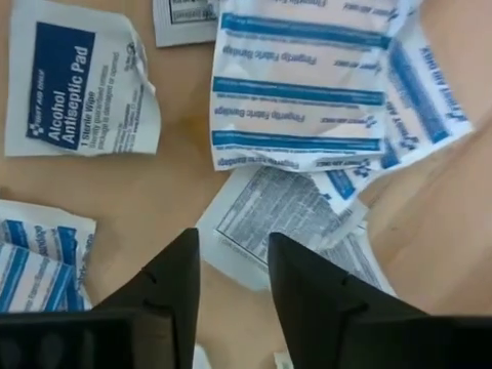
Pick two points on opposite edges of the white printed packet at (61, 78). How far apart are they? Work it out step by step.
Actual span ≈ 4.4 cm
Edge pixels: (9, 78), (147, 78)
Span in pixels = 147 − 9 = 138 px
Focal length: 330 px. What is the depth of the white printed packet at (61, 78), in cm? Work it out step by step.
Distance = focal length × actual span / span in pixels = 330 × 4.4 / 138 = 10.5 cm
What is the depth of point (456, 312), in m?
0.141
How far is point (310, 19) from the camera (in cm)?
9.8
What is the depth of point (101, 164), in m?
0.113
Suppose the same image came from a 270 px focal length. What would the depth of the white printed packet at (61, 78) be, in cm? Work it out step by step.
Distance = focal length × actual span / span in pixels = 270 × 4.4 / 138 = 8.6 cm
